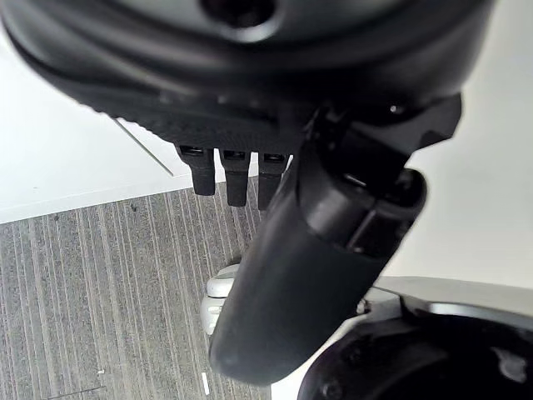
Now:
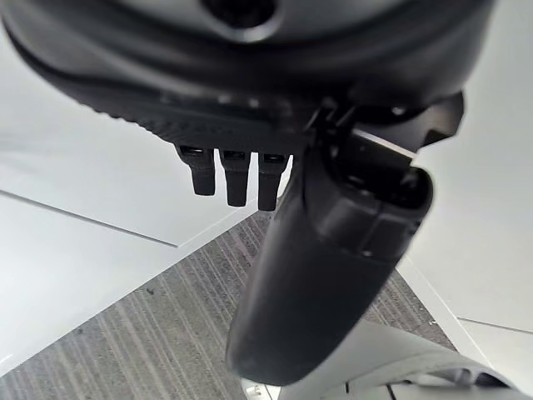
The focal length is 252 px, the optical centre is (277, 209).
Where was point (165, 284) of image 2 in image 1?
[149, 207]
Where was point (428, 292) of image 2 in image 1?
hidden
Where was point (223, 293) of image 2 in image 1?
[200, 236]
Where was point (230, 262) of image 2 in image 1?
[216, 211]
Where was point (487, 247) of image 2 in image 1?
[446, 276]
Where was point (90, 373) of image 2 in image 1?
[52, 259]
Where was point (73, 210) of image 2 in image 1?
hidden
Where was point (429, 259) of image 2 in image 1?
[393, 275]
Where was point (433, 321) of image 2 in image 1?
hidden
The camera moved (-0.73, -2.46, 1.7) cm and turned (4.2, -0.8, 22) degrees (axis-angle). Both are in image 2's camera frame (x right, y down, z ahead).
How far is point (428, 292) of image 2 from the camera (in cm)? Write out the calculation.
Match in image 1: hidden, so can't triangulate
Depth by eye: about 54.6 cm
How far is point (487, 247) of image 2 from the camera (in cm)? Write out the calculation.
Match in image 1: (446, 276)
Lens distortion: small
Corrected for the turn = (446, 276) rotated by (-4.2, 0.8, -22) degrees = (470, 225)
Parallax in y = 225 - 247 = -22 px
Pixels from centre = 225 - 209 = 16 px
Depth = (focal length * move down - pixels from centre * move ahead) / parallax = (252 * (-2.46) - 16 * 1.7) / (-22) = (-619.92 - 27.2) / (-22) = -647.12 / (-22) = 29.4 cm
